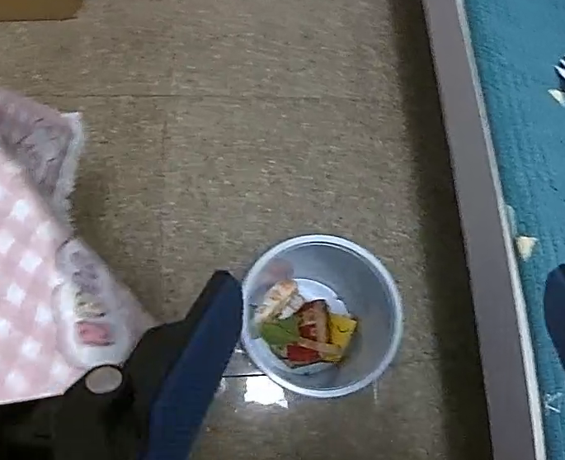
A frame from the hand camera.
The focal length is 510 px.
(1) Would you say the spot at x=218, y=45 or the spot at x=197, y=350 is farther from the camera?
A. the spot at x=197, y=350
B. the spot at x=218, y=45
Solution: B
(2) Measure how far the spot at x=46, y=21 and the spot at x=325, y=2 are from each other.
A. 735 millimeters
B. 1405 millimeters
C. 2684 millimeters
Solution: A
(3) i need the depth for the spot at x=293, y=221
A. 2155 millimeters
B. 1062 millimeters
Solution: B
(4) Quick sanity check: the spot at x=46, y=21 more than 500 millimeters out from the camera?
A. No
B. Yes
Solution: B
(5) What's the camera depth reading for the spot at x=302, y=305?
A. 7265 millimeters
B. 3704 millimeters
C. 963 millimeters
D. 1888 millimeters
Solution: C
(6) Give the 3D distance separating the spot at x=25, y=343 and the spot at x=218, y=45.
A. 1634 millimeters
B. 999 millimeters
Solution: B
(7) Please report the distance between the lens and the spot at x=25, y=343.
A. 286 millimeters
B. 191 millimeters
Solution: A
